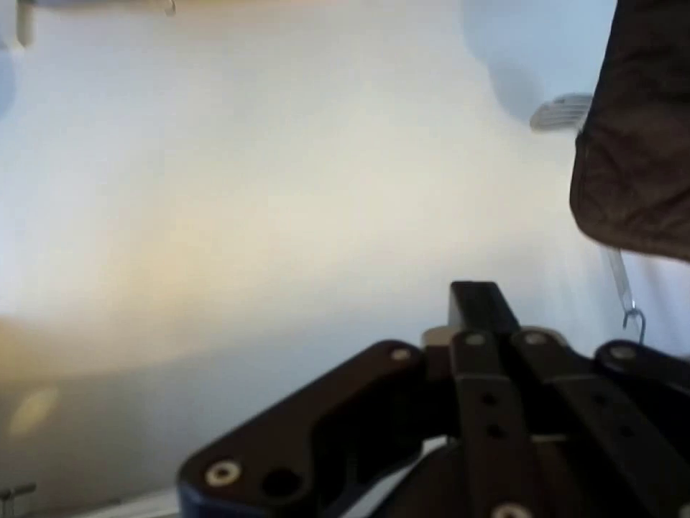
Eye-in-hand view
Query: Depth estimate for the point at <252, 217>, please.
Result: The estimated depth of the point at <252, 217> from the camera is 0.766 m.
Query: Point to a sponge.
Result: I'd need a view that shows the sponge, and this one doesn't.
Query: Point to a brown oven mitt, then give the depth in m.
Result: <683, 144>, 0.412 m
Query: Point to a pale wall, then give the depth in m.
Result: <343, 180>, 0.776 m
